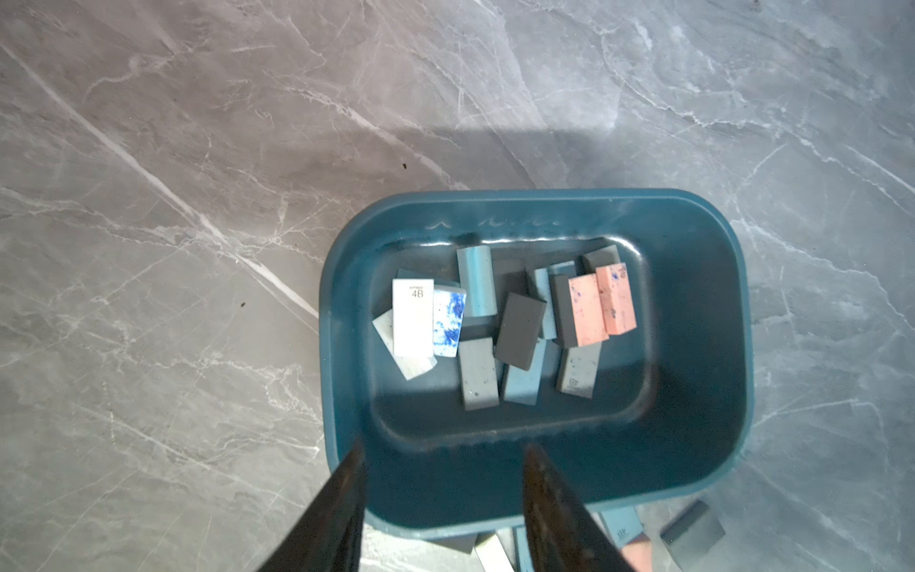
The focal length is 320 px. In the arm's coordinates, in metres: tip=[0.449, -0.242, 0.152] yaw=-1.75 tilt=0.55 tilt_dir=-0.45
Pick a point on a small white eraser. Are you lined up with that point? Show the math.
Small white eraser: at (411, 292)
Going straight down, the gripper lands at: (419, 374)
Gap right in the image ≈ -0.006 m
Gap up in the image ≈ 0.050 m
Image right, in the arm's axes = (cos(yaw), sin(yaw)) = (cos(-1.75), sin(-1.75)) = (-0.178, -0.984)
Image up, in the arm's axes = (-sin(yaw), cos(yaw)) = (0.984, -0.178)
Move = gap right × image right + gap up × image up = -0.006 × (-0.178, -0.984) + 0.050 × (0.984, -0.178) = (0.050, -0.003) m
New position = tip + move = (0.449, -0.242) + (0.050, -0.003) = (0.499, -0.245) m
Distance to move = √(0.050² + (-0.003)²) = 0.050 m
Lined up (within 0.02 m)? 0.050 ≥ 0.02, so no
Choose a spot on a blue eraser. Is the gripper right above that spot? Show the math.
Blue eraser: at (474, 259)
Going straight down, the gripper lands at: (419, 374)
Gap right in the image ≈ 0.037 m
Gap up in the image ≈ 0.071 m
Image right, in the arm's axes = (cos(yaw), sin(yaw)) = (cos(-1.75), sin(-1.75)) = (-0.178, -0.984)
Image up, in the arm's axes = (-sin(yaw), cos(yaw)) = (0.984, -0.178)
Move = gap right × image right + gap up × image up = 0.037 × (-0.178, -0.984) + 0.071 × (0.984, -0.178) = (0.063, -0.049) m
New position = tip + move = (0.449, -0.242) + (0.063, -0.049) = (0.512, -0.291) m
Distance to move = √(0.063² + (-0.049)²) = 0.080 m
Lined up (within 0.02 m)? 0.080 ≥ 0.02, so no
